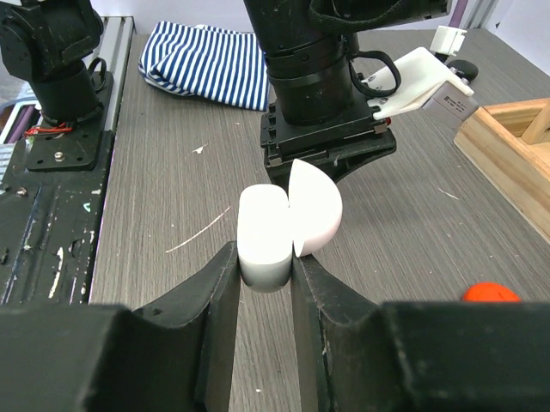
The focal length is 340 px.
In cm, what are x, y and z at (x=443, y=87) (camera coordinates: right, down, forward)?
(11.8, -8.3, 22.7)

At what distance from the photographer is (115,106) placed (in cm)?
44.3

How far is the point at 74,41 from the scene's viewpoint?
33.6 cm

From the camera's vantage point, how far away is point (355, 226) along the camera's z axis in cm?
34.3

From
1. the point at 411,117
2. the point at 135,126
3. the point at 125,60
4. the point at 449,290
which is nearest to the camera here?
the point at 449,290

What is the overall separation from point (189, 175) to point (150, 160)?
0.172 feet

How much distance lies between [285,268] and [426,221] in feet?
0.915

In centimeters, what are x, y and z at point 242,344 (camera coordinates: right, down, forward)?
(-2.1, 10.5, 26.1)

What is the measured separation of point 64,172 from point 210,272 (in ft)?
1.096

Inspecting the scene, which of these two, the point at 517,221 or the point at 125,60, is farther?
the point at 125,60

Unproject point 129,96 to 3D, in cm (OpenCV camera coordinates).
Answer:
(-19.6, -15.7, 46.5)

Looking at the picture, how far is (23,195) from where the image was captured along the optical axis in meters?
0.336

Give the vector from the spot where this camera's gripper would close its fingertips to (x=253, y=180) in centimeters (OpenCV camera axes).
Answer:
(-1.7, -5.0, 22.5)

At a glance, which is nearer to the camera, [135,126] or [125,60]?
[135,126]

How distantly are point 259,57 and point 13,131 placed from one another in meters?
0.347

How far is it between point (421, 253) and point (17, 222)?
38.9 centimetres

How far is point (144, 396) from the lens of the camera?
0.047m

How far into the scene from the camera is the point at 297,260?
0.390 feet

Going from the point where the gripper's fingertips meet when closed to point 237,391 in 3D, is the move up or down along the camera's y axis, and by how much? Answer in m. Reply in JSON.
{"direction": "down", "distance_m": 0.113}

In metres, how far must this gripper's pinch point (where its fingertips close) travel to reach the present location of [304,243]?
0.037

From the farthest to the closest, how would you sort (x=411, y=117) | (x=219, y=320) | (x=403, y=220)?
(x=411, y=117)
(x=403, y=220)
(x=219, y=320)

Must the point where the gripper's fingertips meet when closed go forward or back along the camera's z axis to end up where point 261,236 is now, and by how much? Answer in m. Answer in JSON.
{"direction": "back", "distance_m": 0.027}

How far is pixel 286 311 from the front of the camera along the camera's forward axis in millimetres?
281

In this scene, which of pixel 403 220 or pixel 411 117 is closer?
pixel 403 220

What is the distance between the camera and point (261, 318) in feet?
0.904

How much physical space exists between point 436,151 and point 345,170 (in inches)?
8.82

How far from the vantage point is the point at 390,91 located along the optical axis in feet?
0.786
